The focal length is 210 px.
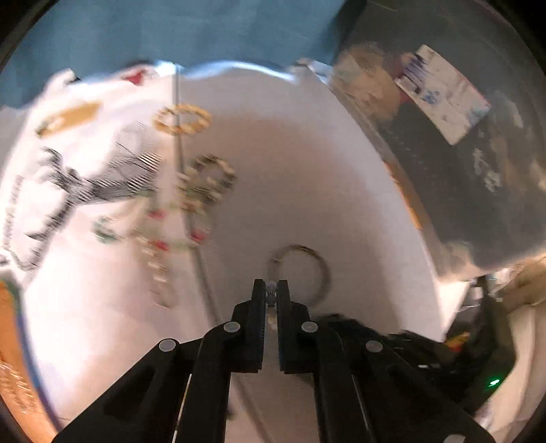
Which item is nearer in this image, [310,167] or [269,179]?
[269,179]

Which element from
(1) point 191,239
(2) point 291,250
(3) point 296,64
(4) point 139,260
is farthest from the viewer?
(3) point 296,64

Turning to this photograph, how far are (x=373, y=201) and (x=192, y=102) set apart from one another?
12.18 inches

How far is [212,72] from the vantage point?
0.303 meters

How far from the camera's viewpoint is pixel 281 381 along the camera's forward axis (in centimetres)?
15.6

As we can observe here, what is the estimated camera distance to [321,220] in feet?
0.796

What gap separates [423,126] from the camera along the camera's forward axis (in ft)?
0.842

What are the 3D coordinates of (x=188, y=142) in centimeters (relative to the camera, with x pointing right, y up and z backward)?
(-9.9, 10.7, -22.0)

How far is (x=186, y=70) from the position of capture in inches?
11.21

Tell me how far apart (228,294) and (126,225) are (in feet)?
0.377

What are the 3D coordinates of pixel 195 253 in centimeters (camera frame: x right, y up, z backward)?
(-6.8, -1.9, -17.7)

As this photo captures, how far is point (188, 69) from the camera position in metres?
0.287

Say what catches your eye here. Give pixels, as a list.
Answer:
- pearl bead bracelet (271,294)

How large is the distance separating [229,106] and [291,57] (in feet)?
0.722

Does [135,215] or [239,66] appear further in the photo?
[239,66]

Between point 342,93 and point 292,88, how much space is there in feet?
0.449

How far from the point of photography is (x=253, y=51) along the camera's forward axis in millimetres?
303

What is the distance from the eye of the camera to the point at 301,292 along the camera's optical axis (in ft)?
0.651
